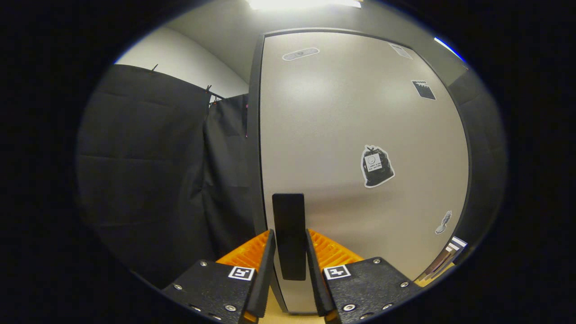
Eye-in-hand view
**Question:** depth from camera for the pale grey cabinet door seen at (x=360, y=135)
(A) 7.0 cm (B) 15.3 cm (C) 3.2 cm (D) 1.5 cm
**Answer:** (B)

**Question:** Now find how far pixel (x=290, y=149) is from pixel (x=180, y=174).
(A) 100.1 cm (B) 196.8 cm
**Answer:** (A)

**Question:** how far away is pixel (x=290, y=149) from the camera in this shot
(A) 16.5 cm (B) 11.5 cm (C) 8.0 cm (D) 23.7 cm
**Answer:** (A)

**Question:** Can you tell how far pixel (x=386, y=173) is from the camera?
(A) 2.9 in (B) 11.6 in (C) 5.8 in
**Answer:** (C)

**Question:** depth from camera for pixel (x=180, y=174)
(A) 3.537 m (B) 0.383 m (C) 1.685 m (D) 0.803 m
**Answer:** (D)

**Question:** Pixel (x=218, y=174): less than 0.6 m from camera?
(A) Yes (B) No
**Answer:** (B)

